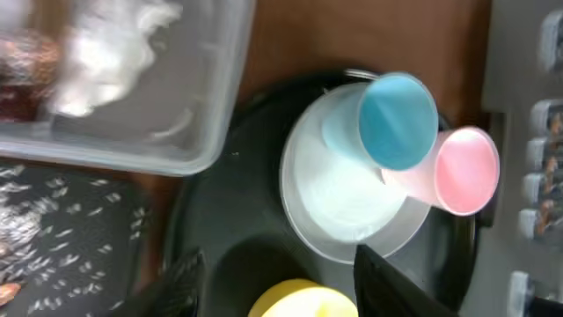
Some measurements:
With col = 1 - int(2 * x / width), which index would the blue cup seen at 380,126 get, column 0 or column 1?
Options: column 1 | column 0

column 0

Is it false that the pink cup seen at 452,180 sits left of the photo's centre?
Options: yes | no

yes

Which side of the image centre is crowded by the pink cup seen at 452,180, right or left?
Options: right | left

right

